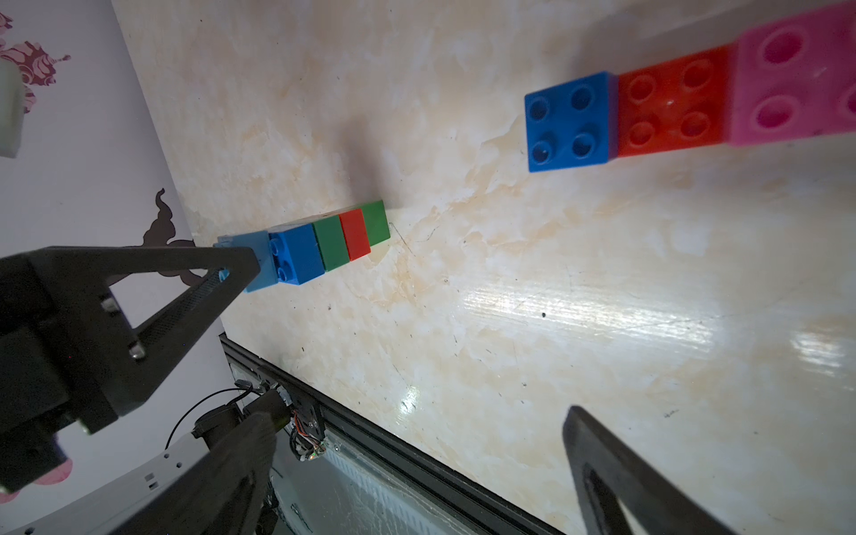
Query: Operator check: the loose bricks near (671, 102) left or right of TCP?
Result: right
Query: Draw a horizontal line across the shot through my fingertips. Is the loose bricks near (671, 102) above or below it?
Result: above
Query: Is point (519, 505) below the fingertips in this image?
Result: yes
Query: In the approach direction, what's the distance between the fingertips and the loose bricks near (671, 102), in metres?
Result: 0.067 m
